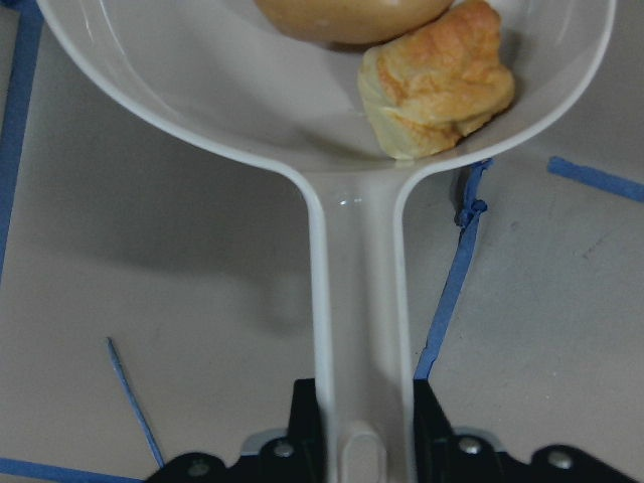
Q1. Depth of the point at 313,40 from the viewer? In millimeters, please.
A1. Depth: 205mm.

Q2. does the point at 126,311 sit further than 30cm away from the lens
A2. no

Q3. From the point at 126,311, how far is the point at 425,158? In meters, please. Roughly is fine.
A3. approx 0.17m

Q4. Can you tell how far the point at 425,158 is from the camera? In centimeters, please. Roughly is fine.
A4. It's roughly 18cm from the lens.

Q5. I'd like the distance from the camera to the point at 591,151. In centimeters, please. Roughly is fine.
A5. 26cm from the camera.

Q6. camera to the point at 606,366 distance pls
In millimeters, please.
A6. The point at 606,366 sits about 288mm away.

